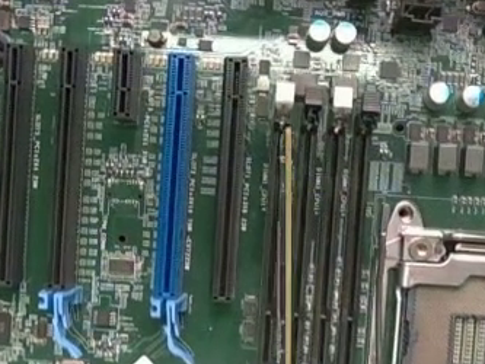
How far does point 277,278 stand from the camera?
0.708ft

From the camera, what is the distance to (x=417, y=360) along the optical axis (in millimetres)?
213

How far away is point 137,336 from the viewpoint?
219 mm

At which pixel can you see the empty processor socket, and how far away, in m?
(478,319), 0.214 m

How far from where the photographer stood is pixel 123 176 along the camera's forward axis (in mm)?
221

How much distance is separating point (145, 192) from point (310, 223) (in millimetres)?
64

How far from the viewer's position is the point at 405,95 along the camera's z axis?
0.218 m

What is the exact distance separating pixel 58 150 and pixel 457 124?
0.491 feet

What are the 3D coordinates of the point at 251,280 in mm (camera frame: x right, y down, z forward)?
(3, 38, 218)

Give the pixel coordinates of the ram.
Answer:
(287,248)

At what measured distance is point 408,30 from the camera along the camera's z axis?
21.7 centimetres

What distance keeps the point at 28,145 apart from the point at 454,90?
16.4 cm

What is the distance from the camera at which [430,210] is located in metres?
0.216

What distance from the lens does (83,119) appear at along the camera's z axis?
0.723 ft

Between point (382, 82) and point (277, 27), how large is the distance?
0.045 metres

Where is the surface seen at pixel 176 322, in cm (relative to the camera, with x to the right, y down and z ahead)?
(-2.4, 5.2, 20.9)
